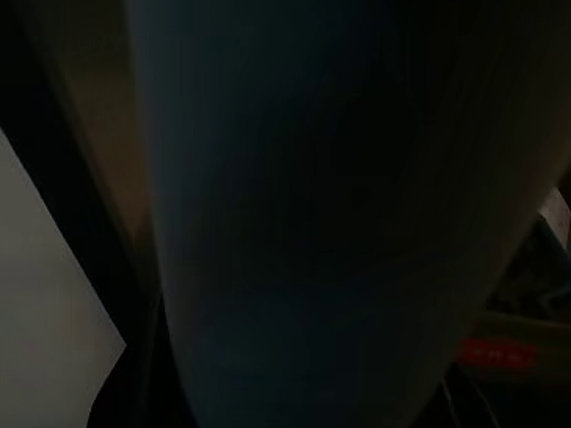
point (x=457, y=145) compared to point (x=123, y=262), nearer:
Point (x=457, y=145)
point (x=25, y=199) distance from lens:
36.9 centimetres
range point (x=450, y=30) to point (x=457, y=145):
0.9 centimetres
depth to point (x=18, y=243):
39.3 centimetres
